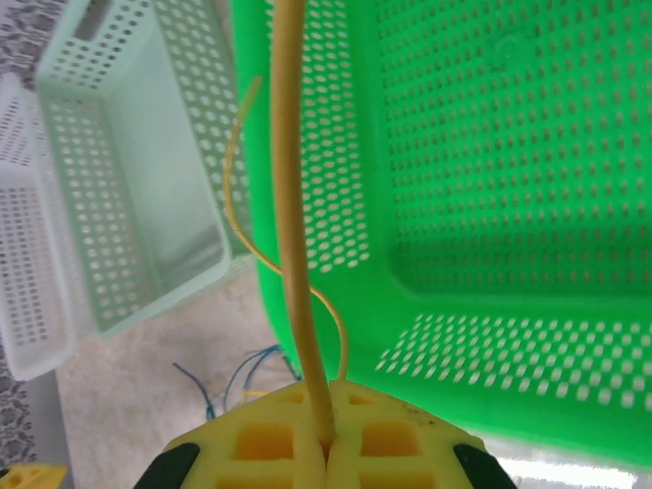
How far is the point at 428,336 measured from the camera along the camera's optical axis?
0.236 meters

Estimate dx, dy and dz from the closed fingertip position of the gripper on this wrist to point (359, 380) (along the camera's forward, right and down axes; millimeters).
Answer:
(116, 17, 34)

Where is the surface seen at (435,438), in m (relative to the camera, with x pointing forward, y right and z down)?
(0.065, 0.018, 0.031)

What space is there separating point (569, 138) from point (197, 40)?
0.304 metres

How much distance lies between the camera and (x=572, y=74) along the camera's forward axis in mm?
215

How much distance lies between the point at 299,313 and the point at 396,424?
31 mm

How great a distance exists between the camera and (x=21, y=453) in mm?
742

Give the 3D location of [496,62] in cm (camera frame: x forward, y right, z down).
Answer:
(23.7, 10.2, -11.1)

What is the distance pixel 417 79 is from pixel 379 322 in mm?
164

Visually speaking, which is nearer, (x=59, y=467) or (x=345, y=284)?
(x=345, y=284)

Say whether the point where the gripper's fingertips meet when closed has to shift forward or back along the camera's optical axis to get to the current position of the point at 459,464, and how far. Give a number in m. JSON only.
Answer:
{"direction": "back", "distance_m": 0.035}

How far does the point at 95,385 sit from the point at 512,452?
63.9 cm

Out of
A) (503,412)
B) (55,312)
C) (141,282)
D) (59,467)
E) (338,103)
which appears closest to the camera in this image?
(503,412)

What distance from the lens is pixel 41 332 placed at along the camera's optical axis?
59.4 centimetres

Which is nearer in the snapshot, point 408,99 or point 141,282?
point 408,99

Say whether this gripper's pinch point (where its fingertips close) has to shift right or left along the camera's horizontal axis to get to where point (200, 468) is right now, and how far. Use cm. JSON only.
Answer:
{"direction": "left", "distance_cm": 1.9}

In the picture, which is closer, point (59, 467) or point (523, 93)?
point (523, 93)

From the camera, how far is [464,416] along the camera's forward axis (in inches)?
6.82

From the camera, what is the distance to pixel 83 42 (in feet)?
1.469

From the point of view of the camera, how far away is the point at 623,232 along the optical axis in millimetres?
208

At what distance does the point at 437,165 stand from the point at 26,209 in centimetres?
66.3

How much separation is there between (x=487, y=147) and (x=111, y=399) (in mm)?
639

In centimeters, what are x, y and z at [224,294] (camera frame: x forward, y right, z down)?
(42.2, -10.7, 4.9)

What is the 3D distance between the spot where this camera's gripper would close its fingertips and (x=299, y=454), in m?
0.033

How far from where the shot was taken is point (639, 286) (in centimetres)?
20.6

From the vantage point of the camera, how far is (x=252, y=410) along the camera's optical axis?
75mm

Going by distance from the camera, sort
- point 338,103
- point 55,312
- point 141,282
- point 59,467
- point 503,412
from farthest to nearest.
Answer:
1. point 55,312
2. point 141,282
3. point 59,467
4. point 338,103
5. point 503,412
